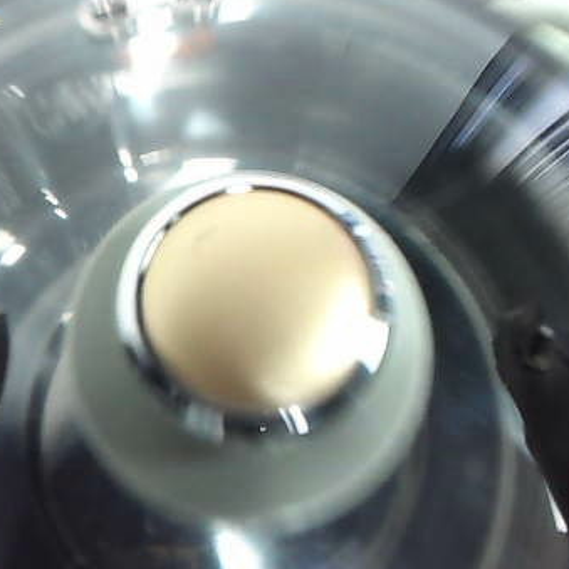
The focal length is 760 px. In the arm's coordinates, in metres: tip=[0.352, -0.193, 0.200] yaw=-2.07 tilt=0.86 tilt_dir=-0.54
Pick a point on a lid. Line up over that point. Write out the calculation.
Lid: at (309, 255)
Spot straight below the gripper: (257, 334)
Gap right in the picture ≈ 0.009 m
Gap up in the picture ≈ 0.011 m
Picture right, in the arm's axes = (cos(yaw), sin(yaw)) = (cos(-2.07), sin(-2.07)) = (-0.479, -0.878)
Picture up, in the arm's axes = (-sin(yaw), cos(yaw)) = (0.878, -0.479)
Move = gap right · picture right + gap up · picture up = 0.009 · (-0.479, -0.878) + 0.011 · (0.878, -0.479) = (0.005, -0.013) m
Goal = tip + move = (0.352, -0.193) + (0.005, -0.013) = (0.357, -0.206) m
Distance to move = √(0.005² + (-0.013)²) = 0.014 m
Already lined up (within 0.02 m)? 0.014 < 0.02, so yes
